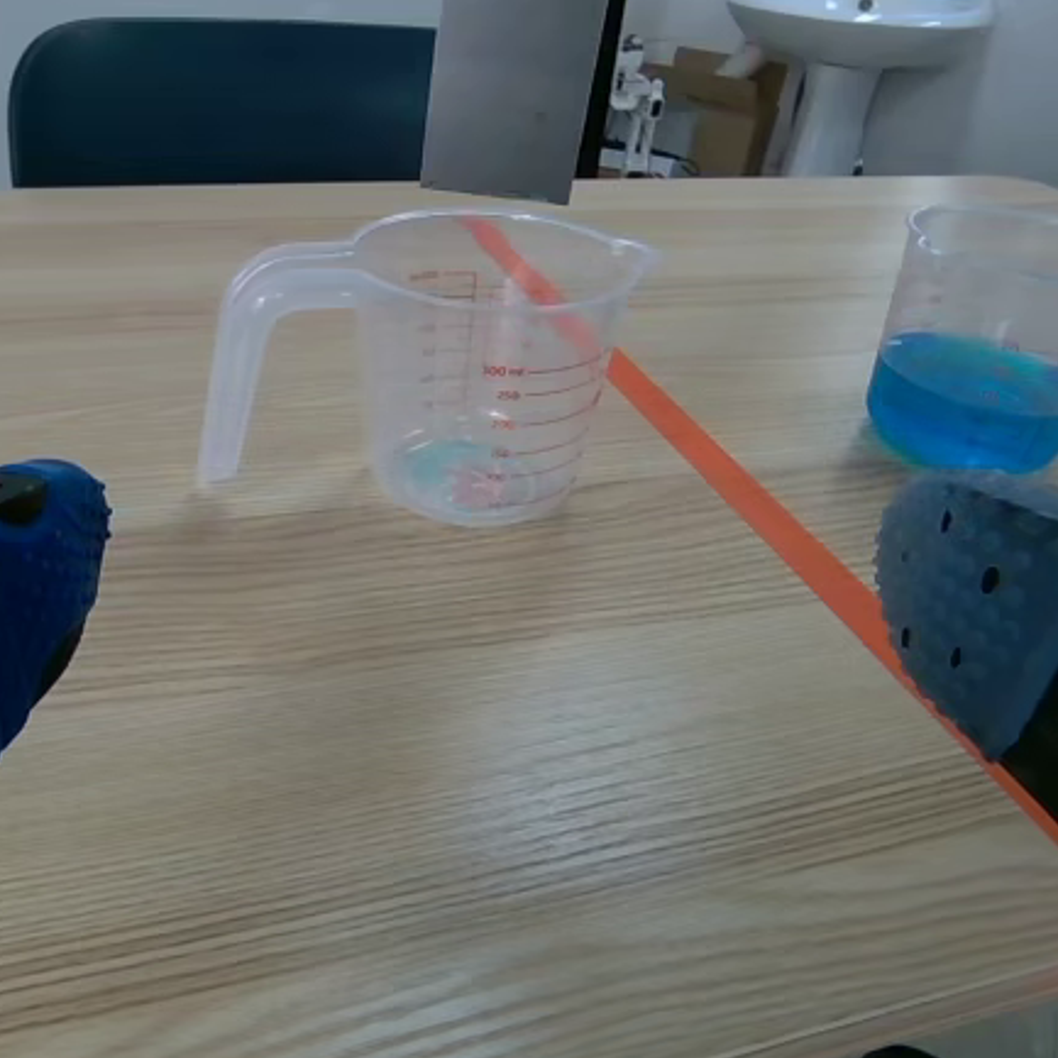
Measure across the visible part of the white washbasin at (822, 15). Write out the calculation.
True span ≈ 56.0 cm
Edges: (728, 5), (980, 33)
Span in pixels = √((980 - 728)² + (33 - 5)²) = 254 px
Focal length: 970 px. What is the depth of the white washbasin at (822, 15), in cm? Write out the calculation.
Distance = focal length · true span / span in pixels = 970 · 56.0 / 254 = 213.9 cm
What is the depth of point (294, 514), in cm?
33.9
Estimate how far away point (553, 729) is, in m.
0.262
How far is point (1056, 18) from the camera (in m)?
2.203
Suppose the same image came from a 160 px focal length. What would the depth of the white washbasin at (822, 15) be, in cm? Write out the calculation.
Distance = focal length · true span / span in pixels = 160 · 56.0 / 254 = 35.3 cm
